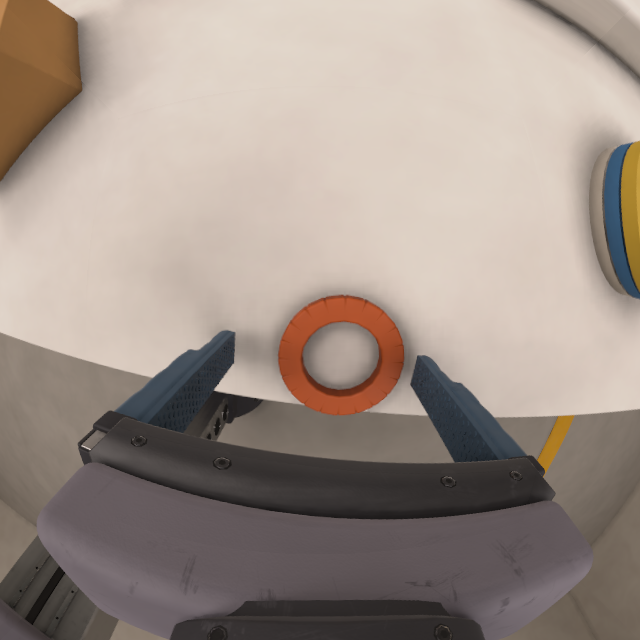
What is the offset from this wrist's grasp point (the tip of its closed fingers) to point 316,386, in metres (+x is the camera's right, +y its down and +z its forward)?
(-0.006, 0.021, 0.010)

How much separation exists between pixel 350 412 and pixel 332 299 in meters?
0.09

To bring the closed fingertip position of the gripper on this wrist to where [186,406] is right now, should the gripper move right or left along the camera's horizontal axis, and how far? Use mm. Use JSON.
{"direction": "left", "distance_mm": 65}

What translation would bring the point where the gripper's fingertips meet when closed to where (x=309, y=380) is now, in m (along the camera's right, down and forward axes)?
(-0.011, 0.016, 0.008)

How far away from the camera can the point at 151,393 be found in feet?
0.35

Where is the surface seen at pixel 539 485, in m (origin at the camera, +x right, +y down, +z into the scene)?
(0.064, 0.048, 0.061)

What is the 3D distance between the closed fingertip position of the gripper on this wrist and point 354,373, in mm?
31

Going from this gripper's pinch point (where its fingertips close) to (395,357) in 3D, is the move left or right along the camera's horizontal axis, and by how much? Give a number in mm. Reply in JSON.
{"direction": "right", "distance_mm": 50}

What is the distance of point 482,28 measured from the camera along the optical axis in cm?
14.7

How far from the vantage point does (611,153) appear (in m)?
0.15

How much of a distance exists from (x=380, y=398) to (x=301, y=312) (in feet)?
0.28

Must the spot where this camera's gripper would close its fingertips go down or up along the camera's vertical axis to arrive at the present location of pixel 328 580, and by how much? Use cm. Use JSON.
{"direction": "down", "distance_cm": 1.7}

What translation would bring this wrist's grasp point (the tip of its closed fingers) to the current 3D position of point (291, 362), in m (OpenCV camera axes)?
(-0.024, 0.002, 0.001)

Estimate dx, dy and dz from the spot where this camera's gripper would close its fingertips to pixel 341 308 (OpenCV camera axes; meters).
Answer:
(0.010, -0.036, -0.009)

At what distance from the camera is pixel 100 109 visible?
17.0cm

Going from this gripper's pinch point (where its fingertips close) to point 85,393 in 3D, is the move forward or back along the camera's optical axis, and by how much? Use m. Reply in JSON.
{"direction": "forward", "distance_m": 0.927}

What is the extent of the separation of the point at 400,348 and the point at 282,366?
0.276 feet

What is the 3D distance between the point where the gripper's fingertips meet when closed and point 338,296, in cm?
4.5

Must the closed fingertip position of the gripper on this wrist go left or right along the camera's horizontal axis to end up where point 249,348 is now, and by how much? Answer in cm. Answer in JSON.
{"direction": "left", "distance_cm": 5.7}

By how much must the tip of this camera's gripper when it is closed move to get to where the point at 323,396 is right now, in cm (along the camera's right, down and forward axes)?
(-0.1, 2.8, 0.7)
